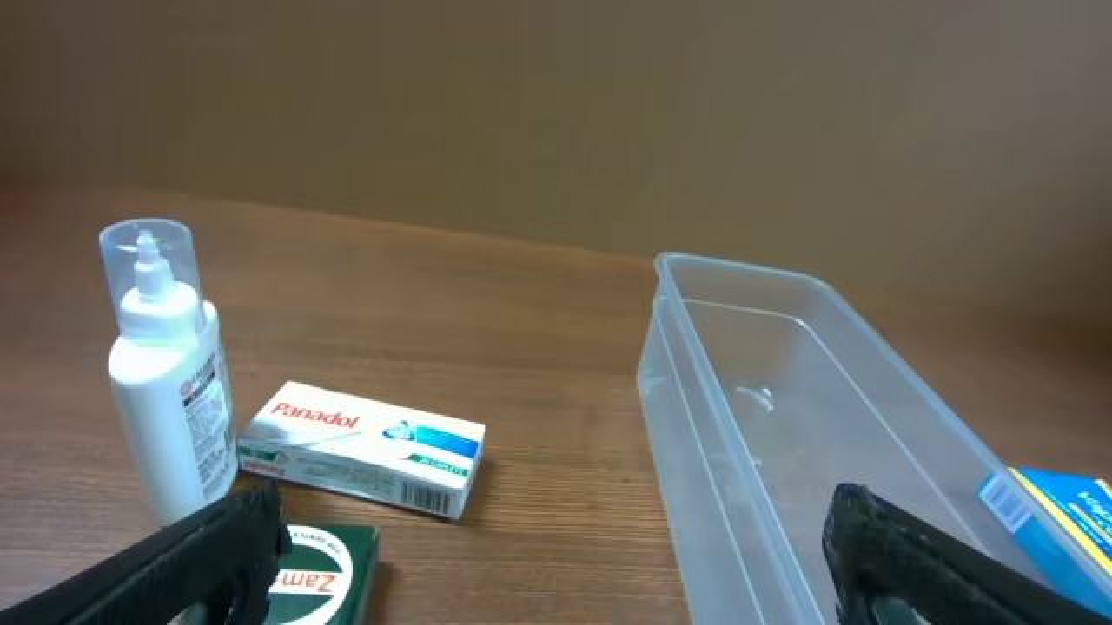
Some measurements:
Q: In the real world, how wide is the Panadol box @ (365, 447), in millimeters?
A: ~50 millimetres
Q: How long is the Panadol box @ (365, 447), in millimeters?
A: ~121 millimetres
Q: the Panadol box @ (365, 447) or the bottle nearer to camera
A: the bottle
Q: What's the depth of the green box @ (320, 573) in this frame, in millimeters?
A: ~227 millimetres
